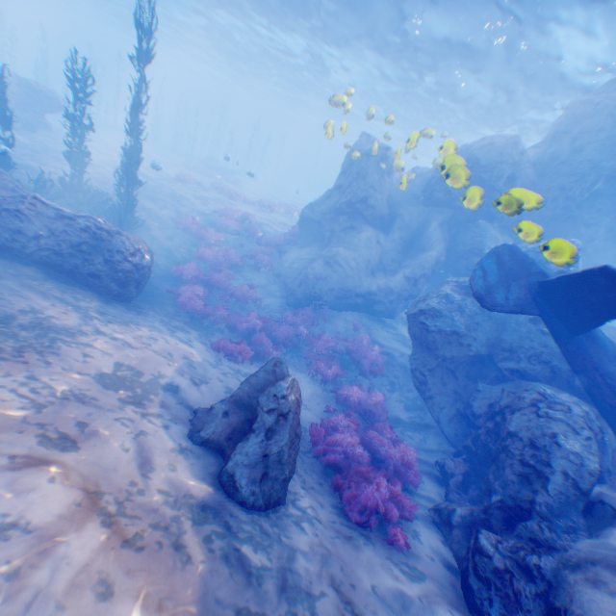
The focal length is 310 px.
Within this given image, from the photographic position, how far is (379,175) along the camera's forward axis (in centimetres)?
1480

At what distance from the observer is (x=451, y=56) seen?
18.1m

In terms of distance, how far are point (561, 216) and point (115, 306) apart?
19422mm

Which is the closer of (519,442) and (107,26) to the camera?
(519,442)

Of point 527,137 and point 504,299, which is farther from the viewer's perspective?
point 527,137

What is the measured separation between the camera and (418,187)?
16656 mm

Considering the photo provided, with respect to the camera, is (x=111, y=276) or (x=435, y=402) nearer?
(x=111, y=276)

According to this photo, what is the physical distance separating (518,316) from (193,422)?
34.0ft

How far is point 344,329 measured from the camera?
13.8 m

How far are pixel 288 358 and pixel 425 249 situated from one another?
8.68 meters

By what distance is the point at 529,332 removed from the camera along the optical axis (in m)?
9.75

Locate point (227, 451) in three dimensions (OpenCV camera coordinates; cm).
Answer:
(-147, 262, 562)

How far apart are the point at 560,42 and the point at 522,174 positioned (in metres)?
5.91

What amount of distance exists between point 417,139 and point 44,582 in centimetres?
1019

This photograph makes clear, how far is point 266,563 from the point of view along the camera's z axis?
12.3 ft

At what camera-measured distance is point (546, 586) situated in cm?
430

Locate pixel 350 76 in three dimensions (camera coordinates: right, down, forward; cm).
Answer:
(389, -2102, 2797)

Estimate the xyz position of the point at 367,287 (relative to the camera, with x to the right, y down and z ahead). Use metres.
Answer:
(2.75, -0.96, 14.33)

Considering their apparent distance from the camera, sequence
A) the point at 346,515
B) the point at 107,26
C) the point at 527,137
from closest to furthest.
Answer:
1. the point at 346,515
2. the point at 527,137
3. the point at 107,26

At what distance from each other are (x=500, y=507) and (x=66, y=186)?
60.2ft

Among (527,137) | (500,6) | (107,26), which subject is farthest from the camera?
(107,26)

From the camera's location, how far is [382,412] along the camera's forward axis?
33.4ft

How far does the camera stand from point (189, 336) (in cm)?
1013
